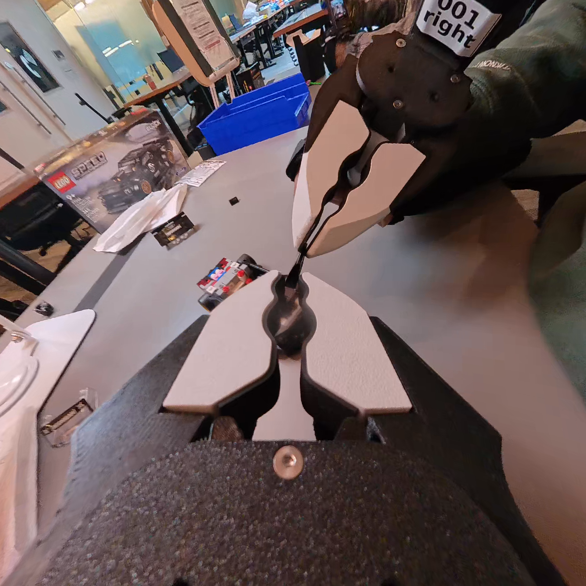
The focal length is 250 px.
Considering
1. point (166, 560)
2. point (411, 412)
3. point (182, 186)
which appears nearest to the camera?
point (166, 560)

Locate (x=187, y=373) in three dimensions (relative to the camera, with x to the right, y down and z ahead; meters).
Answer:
(-0.031, 0.023, 0.071)

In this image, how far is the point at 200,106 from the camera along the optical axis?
3588 mm

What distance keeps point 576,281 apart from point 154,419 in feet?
0.762

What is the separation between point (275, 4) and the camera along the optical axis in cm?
457.2

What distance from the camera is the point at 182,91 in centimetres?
263.2

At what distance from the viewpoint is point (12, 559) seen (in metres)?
0.179

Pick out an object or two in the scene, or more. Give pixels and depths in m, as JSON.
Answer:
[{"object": "smooth matt grey table", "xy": [396, 285], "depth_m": 0.231}, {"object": "glossy printed cardboard box", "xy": [110, 172], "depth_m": 0.511}, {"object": "shiny metal screw", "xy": [289, 466], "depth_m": 0.052}]

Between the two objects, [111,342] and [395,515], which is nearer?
[395,515]

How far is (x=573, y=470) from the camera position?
128mm

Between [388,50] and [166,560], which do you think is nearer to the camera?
[166,560]

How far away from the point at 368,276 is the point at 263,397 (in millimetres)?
204

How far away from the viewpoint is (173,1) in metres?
0.815

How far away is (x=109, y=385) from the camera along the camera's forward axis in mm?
271

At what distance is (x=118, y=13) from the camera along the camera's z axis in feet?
14.244

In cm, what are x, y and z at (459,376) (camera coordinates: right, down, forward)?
(11.6, 5.8, 17.0)

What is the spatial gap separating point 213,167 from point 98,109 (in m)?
6.176

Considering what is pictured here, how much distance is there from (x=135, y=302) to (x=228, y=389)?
14.05 inches
